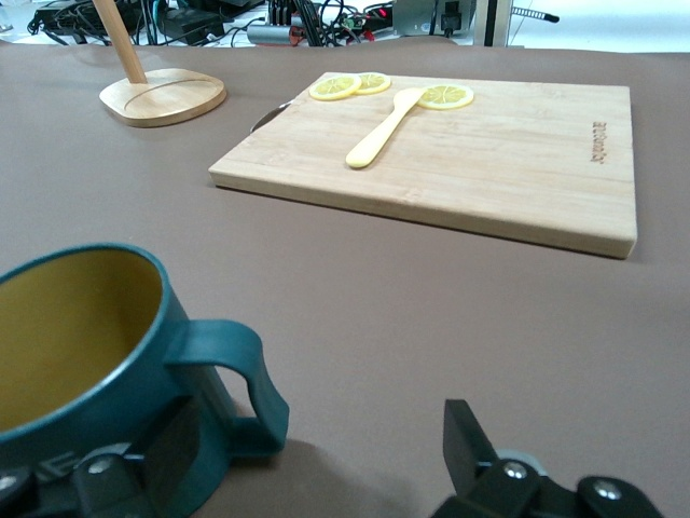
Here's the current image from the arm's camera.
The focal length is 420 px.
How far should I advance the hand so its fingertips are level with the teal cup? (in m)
0.016 m
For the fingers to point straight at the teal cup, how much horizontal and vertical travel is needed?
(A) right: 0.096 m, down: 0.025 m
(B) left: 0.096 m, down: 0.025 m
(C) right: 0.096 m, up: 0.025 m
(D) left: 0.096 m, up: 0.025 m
D
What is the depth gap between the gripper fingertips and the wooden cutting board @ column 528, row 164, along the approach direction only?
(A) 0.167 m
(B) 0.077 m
A
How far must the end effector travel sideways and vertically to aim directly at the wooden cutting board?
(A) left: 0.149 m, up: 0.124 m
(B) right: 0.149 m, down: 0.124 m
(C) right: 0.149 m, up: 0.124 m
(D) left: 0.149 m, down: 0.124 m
C
